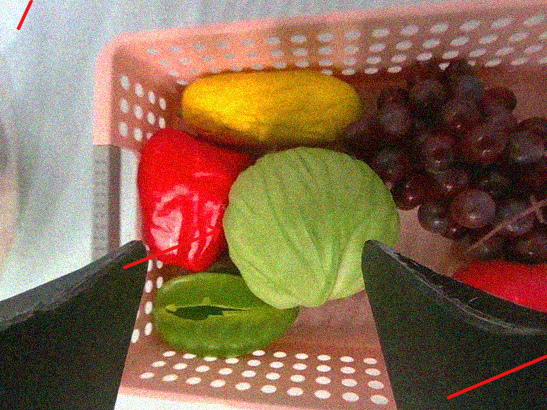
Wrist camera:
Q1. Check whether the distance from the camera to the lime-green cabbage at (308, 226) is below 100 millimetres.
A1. No

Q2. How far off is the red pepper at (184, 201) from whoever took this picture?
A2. It's roughly 221 millimetres from the lens.

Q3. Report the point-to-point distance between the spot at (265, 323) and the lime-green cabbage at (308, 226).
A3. Looks like 88 millimetres.

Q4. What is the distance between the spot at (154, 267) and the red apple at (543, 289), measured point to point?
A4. It comes to 225 millimetres.

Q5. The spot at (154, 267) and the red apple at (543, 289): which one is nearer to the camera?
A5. Looks like the red apple at (543, 289).

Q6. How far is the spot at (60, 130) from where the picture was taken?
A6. The depth is 308 millimetres.

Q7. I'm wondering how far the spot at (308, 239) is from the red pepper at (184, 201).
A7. Just about 83 millimetres.

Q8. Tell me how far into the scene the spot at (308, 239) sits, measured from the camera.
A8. 181 millimetres.

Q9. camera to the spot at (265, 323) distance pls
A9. It's about 234 millimetres away.

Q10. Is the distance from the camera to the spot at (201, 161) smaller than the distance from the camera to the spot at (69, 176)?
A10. Yes

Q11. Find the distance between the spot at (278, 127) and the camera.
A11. Somewhere near 235 millimetres.

